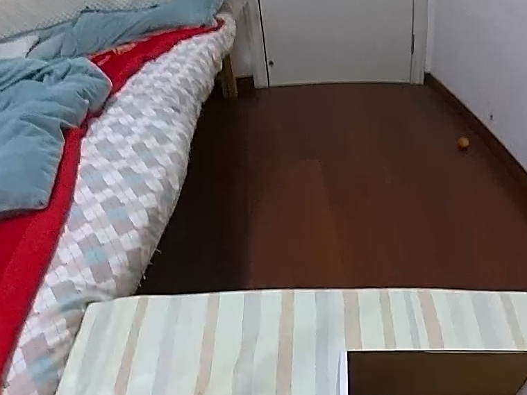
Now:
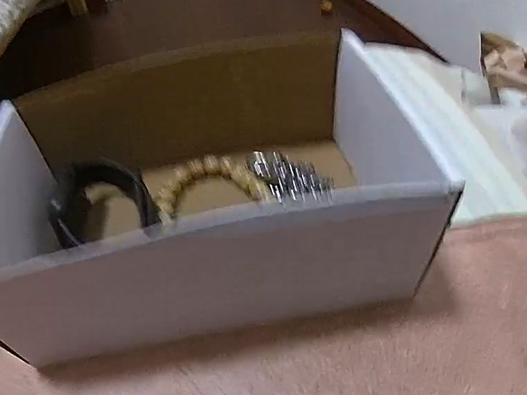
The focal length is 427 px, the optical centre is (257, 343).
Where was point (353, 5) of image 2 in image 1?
[488, 145]
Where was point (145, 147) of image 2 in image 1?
[411, 388]
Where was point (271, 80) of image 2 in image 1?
[499, 369]
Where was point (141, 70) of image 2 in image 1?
[435, 354]
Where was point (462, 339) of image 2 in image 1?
out of view
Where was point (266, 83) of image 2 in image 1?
[496, 370]
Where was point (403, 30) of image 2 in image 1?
out of view
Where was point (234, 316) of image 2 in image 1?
out of view
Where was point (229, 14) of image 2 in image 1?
[375, 134]
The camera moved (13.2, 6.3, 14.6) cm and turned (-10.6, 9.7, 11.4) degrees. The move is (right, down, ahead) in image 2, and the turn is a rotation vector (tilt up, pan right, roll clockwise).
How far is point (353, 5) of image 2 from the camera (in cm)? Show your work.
In image 1: (488, 145)
Lens distortion: too large to triangulate
Depth ≈ 122.1 cm
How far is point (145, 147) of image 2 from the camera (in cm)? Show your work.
In image 1: (411, 388)
Lens distortion: too large to triangulate
Depth ≈ 21.4 cm
